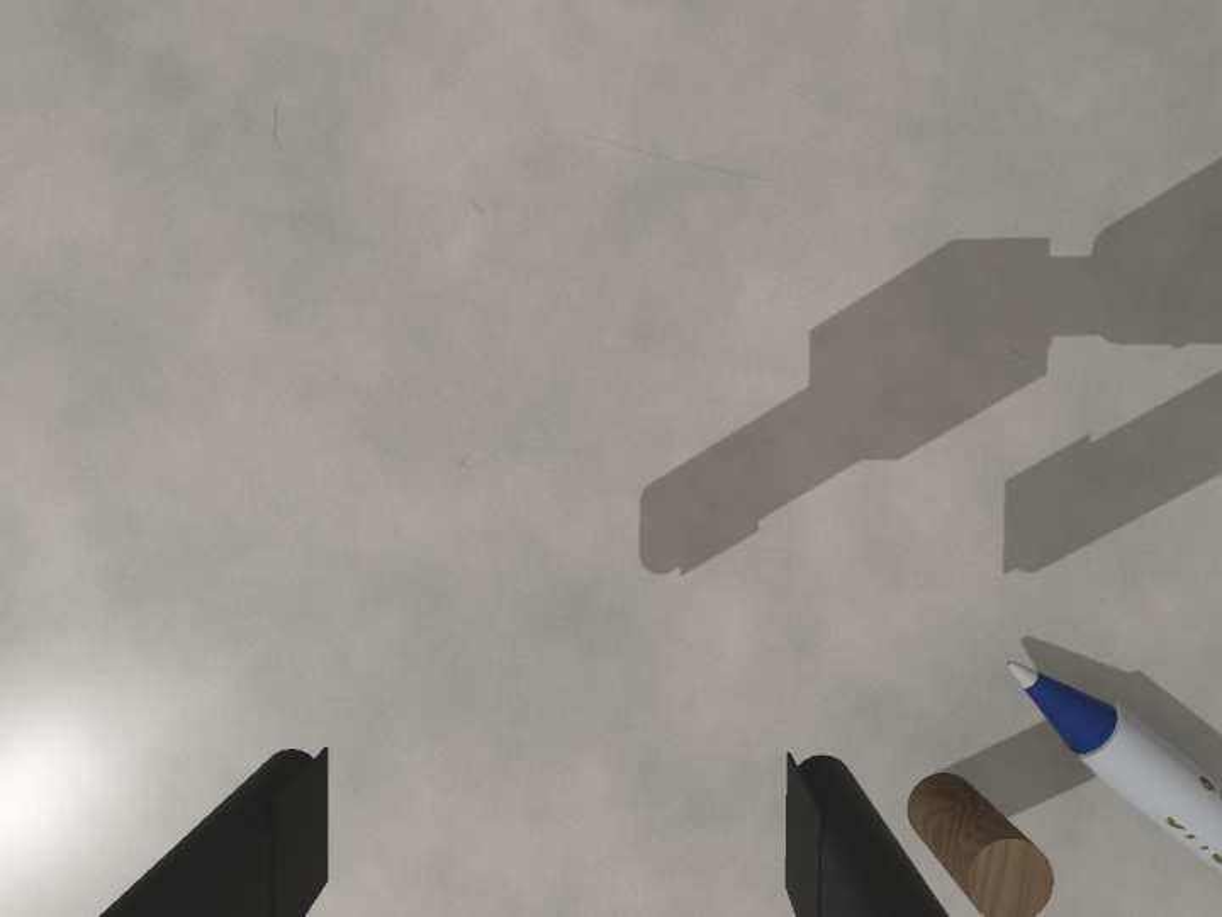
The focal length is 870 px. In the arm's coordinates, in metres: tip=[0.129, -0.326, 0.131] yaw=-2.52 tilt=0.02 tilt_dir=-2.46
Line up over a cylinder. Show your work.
Cylinder: pixel (980, 848)
Spot straight below the gripper: (571, 679)
Error right in the image ≈ 0.091 m
Error up in the image ≈ -0.026 m
Image right, in the arm's axes = (cos(yaw), sin(yaw)) = (cos(-2.52), sin(-2.52)) = (-0.813, -0.582)
Image up, in the arm's axes = (-sin(yaw), cos(yaw)) = (0.582, -0.813)
Move = error right × image right + error up × image up = 0.091 × (-0.813, -0.582) + (-0.026) × (0.582, -0.813) = (-0.089, -0.032) m
New position = tip + move = (0.129, -0.326) + (-0.089, -0.032) = (0.040, -0.358) m
Distance to move = √((-0.089)² + (-0.032)²) = 0.095 m
Lined up already (within 0.02 m)? 0.095 ≥ 0.02, so no
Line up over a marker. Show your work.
Marker: pixel (1132, 763)
Spot straight below the gripper: (571, 679)
Error right in the image ≈ 0.136 m
Error up in the image ≈ -0.014 m
Image right, in the arm's axes = (cos(yaw), sin(yaw)) = (cos(-2.52), sin(-2.52)) = (-0.813, -0.582)
Image up, in the arm's axes = (-sin(yaw), cos(yaw)) = (0.582, -0.813)
Move = error right × image right + error up × image up = 0.136 × (-0.813, -0.582) + (-0.014) × (0.582, -0.813) = (-0.119, -0.068) m
New position = tip + move = (0.129, -0.326) + (-0.119, -0.068) = (0.010, -0.394) m
Distance to move = √((-0.119)² + (-0.068)²) = 0.137 m
Lined up already (within 0.02 m)? 0.137 ≥ 0.02, so no
